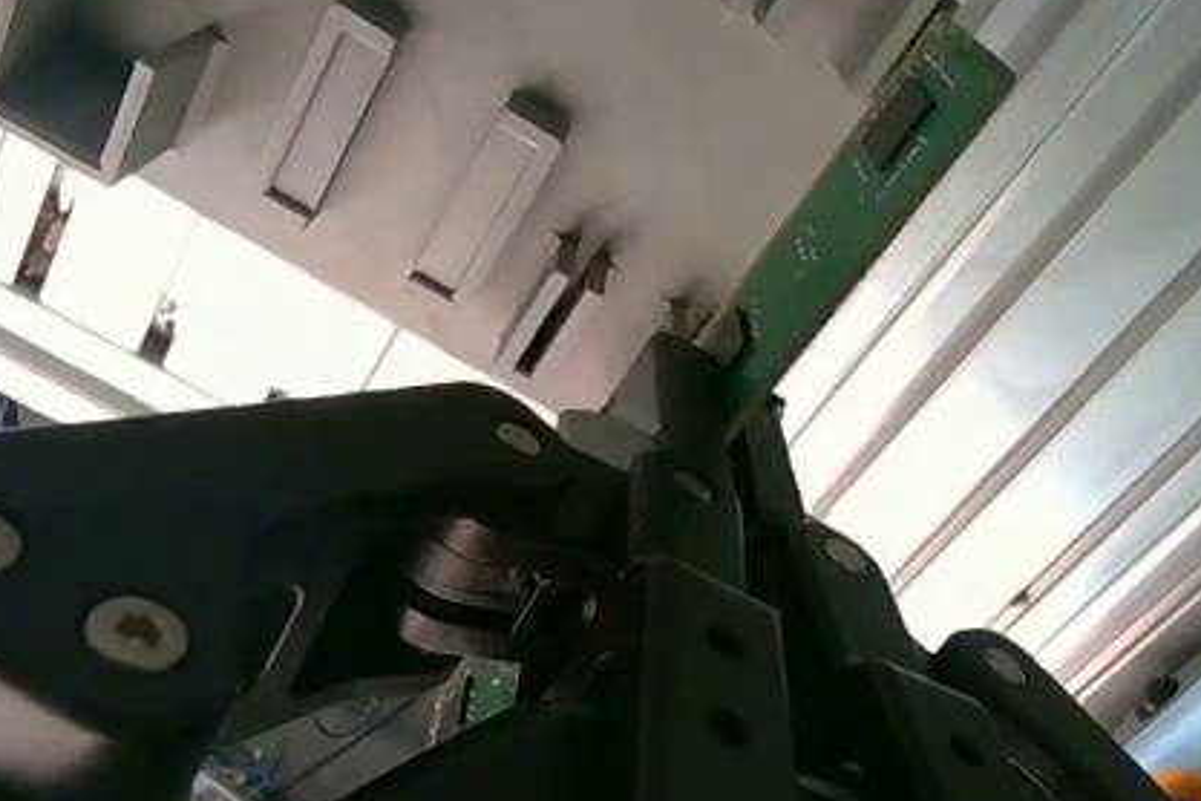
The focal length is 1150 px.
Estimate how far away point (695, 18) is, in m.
0.283
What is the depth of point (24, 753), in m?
0.069
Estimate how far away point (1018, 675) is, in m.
0.125
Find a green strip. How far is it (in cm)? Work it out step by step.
Location: (951, 84)
Edge pixels: (730, 375), (979, 43)
Apparent span = √((979 − 730)² + (375 − 43)²) = 415 px
Physical span ≈ 5.2 cm
Distance from the camera = focal length × physical span ÷ apparent span = 1150 × 5.2 ÷ 415 = 14.4 cm
